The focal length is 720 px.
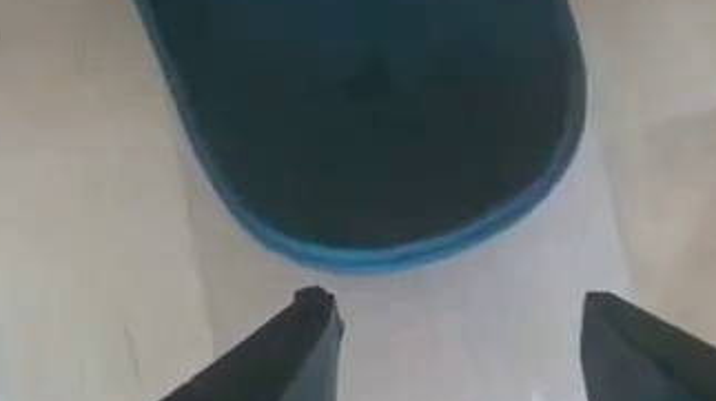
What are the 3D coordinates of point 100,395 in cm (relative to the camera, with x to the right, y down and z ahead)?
(-5.8, 4.4, 16.4)

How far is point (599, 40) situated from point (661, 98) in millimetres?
20

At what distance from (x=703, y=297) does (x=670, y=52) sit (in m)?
0.058

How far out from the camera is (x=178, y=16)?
15.7cm

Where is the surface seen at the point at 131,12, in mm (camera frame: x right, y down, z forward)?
(-52, -43, 170)

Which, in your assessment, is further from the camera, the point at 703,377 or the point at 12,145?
the point at 12,145

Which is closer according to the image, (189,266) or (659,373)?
(659,373)

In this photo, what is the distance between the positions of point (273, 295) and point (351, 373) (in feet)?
0.082

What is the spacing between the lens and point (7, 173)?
16.7cm

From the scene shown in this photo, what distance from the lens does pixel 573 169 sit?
0.166 metres

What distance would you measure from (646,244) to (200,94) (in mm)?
106

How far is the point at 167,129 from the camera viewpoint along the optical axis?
0.551 ft

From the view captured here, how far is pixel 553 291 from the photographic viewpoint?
0.538 feet

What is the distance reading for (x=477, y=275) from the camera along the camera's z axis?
164mm

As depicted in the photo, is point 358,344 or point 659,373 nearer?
point 659,373

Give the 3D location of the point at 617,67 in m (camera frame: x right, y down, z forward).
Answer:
(0.061, -0.031, 0.167)

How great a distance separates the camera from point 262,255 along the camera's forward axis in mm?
166

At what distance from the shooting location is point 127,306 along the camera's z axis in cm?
16.5

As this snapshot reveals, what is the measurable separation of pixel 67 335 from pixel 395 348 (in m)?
0.074

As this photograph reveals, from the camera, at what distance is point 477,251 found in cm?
16.5

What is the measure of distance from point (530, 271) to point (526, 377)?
0.96 inches
